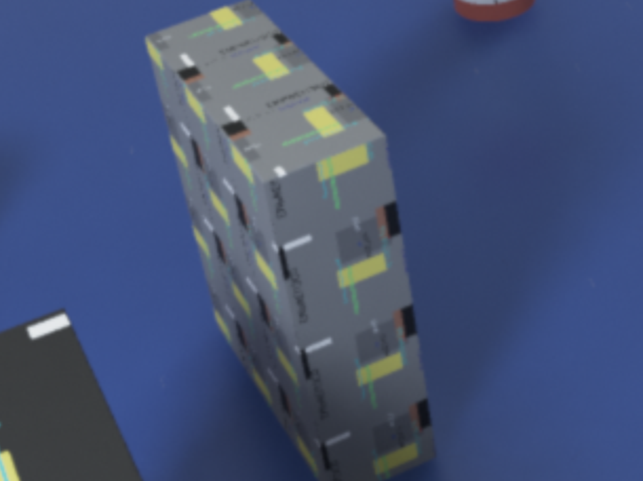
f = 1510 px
the box located at (298, 243) z distance from camera: 68.0 cm.
the point at (378, 342) depth estimate: 73.2 cm.
farthest of the point at (336, 220) and the point at (439, 344): The point at (439, 344).
the point at (420, 231) depth estimate: 94.5 cm.
the box located at (298, 243) distance from the point at (378, 342): 8.0 cm.
farthest of the point at (22, 385) and the point at (475, 108): The point at (475, 108).
the point at (393, 319) depth estimate: 72.8 cm.
real distance the point at (336, 220) to the point at (439, 344): 19.8 cm.
